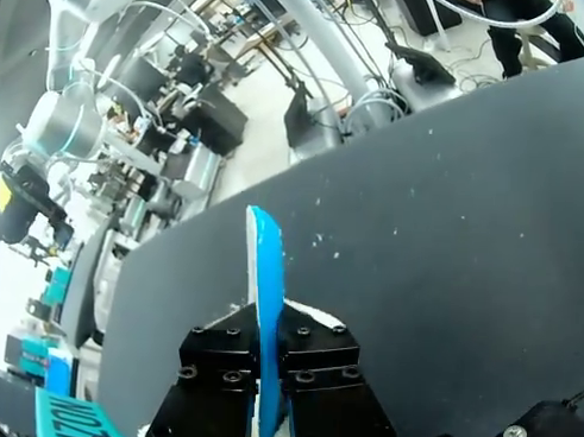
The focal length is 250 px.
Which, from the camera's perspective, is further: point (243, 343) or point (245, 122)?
point (245, 122)

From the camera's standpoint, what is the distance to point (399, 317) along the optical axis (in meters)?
0.14

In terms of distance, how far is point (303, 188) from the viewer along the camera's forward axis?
0.840 ft

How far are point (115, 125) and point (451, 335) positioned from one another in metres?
2.37

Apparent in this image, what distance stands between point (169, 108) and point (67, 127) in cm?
193.0

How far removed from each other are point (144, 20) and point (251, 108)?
373.8cm

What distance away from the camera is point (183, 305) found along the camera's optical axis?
0.934 feet

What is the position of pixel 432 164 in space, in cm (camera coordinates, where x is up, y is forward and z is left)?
(4.3, 17.8, -11.5)

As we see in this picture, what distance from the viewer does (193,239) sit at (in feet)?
1.14

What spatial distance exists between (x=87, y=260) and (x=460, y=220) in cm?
156.3

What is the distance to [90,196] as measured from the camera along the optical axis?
2.88 meters

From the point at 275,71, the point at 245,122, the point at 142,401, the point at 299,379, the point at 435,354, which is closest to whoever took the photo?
the point at 299,379

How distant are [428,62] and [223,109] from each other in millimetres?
1777

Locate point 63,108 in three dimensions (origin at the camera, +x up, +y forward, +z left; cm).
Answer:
(21.6, 29.6, 43.3)

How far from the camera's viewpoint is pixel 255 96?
2.50 meters

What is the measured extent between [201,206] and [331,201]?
5.928 ft

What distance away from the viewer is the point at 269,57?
1.05 metres

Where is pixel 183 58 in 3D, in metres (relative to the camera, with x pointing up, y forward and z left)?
(2.433, 2.974, 1.571)

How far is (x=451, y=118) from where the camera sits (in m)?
0.18

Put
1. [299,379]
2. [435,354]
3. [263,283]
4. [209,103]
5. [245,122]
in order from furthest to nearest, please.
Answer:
[245,122] > [209,103] > [435,354] > [263,283] > [299,379]

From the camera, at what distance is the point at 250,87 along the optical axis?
9.166 ft

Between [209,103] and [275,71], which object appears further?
[275,71]
